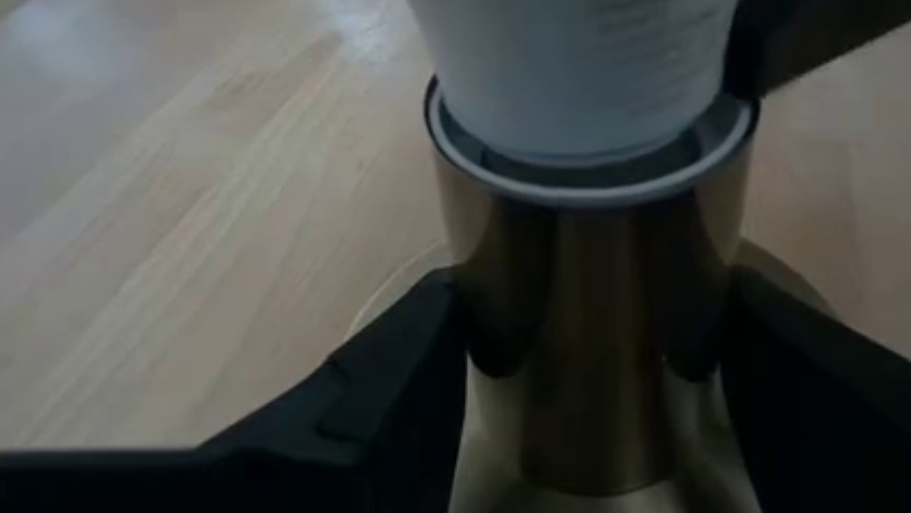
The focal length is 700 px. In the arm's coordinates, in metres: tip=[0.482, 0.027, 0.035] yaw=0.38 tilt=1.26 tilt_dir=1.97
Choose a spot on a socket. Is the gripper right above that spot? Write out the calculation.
Socket: at (587, 327)
Spot straight below the gripper: (593, 453)
Gap right in the picture ≈ -0.002 m
Gap up in the picture ≈ -0.018 m (measured in the arm's xy plane; from this camera angle, the point appears above the landing spot)
Picture right, in the arm's axes = (cos(yaw), sin(yaw)) = (cos(0.38), sin(0.38)) = (0.929, 0.371)
Picture up, in the arm's axes = (-sin(yaw), cos(yaw)) = (-0.371, 0.929)
Move = gap right * picture right + gap up * picture up = -0.002 * (0.929, 0.371) + (-0.018) * (-0.371, 0.929) = (0.005, -0.017) m
Target = tip + move = (0.482, 0.027) + (0.005, -0.017) = (0.487, 0.010) m
Length of the move = sqrt(0.005^2 + (-0.017)^2) = 0.018 m
Lined up (within 0.02 m)? 0.018 < 0.02, so yes
